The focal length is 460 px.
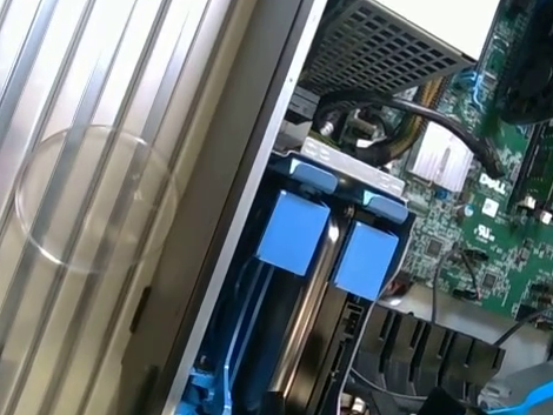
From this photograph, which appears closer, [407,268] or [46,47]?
[46,47]

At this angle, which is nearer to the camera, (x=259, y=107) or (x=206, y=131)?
(x=259, y=107)

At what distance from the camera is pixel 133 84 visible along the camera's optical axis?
305 mm

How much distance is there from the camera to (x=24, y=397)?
29.0 cm

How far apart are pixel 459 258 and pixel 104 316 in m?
0.259

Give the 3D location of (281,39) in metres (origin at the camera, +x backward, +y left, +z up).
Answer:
(-0.161, -0.002, 0.057)

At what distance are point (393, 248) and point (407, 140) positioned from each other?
3.54 inches

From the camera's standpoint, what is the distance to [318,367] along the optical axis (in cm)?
17.6

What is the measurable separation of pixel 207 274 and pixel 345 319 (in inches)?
2.45

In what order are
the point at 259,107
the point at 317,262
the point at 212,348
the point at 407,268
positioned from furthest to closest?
the point at 407,268
the point at 212,348
the point at 317,262
the point at 259,107

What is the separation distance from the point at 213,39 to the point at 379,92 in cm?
13.7

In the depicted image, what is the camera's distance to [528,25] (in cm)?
34.3

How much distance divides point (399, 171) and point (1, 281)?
27.0 cm

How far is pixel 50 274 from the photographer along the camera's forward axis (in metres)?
0.294

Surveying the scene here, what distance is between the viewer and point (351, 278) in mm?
174

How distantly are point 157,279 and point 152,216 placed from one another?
0.167 feet

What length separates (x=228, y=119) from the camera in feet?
0.732

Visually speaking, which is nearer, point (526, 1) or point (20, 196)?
point (20, 196)

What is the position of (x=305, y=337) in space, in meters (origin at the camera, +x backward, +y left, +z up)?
(-0.176, -0.011, -0.050)

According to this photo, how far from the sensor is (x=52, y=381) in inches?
11.61

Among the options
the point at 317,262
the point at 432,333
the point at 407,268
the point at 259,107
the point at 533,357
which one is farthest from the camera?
the point at 533,357

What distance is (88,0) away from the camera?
0.975ft

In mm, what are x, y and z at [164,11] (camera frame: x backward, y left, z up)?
(-309, 73, 127)
